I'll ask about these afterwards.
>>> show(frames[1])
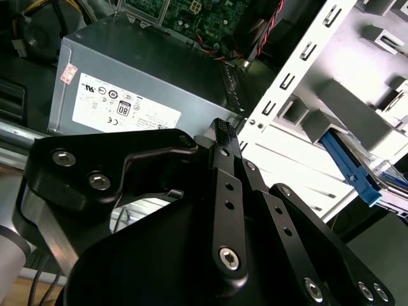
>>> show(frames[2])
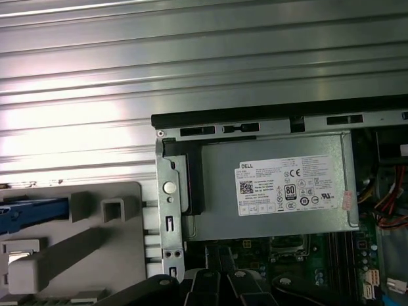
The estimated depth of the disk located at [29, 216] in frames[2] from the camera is 27 cm.
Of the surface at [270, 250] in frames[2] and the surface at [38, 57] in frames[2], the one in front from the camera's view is the surface at [270, 250] in frames[2].
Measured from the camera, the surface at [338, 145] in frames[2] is 20 cm away.
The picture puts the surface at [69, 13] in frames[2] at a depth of 39 cm.
